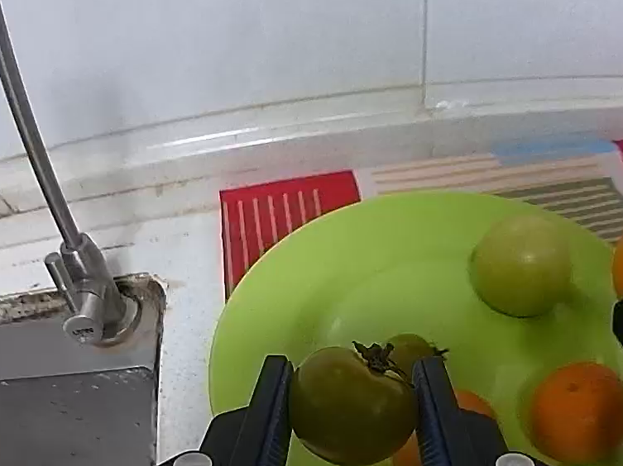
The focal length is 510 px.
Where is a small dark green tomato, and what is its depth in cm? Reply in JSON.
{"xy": [351, 405], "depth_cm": 10.3}
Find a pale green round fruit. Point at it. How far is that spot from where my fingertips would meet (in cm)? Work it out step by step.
Where the fingertips would meet: pixel (351, 374), depth: about 13.1 cm
Pale green round fruit: pixel (521, 259), depth: about 22.8 cm
Ahead = object depth - fingertip depth = 22.8 - 13.1 = 9.7 cm
Right of the fingertips: about 7.9 cm
Down from the fingertips: about -2.6 cm
Straight-line distance = sqrt(ahead^2 + right^2 + down^2) = sqrt(9.7^2 + 7.9^2 + (-2.6)^2) = 12.8 cm
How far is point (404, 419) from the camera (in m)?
0.11
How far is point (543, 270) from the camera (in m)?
0.23
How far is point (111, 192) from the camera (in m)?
0.32
